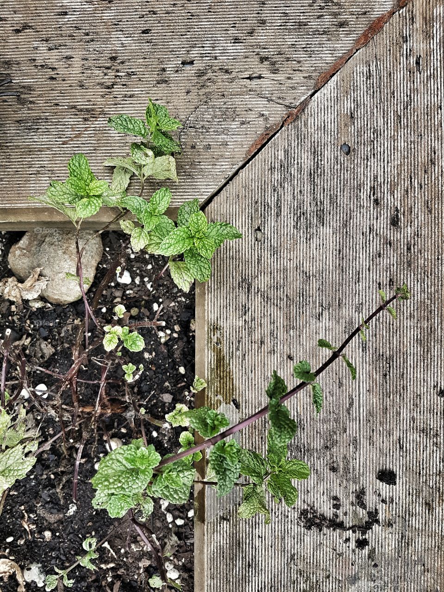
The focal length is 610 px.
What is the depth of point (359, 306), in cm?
40.9
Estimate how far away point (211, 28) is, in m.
0.407
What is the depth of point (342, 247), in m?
0.410
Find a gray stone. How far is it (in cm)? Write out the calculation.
Location: (56, 260)
Opposite edges: (9, 255), (96, 266)
Size in the image = √((96 - 9)² + (266 - 255)²) = 88 px
Real size ≈ 6.2 cm
Distance from the camera = focal length · real size / size in the image = 610 · 6.2 / 88 = 43.0 cm
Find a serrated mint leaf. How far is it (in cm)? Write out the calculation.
Location: (126, 470)
Opposite edges: (93, 487), (157, 453)
Size in the image = √((157 - 93)² + (487 - 453)²) = 72 px
Real size ≈ 3.9 cm
Distance from the camera = focal length · real size / size in the image = 610 · 3.9 / 72 = 33.0 cm
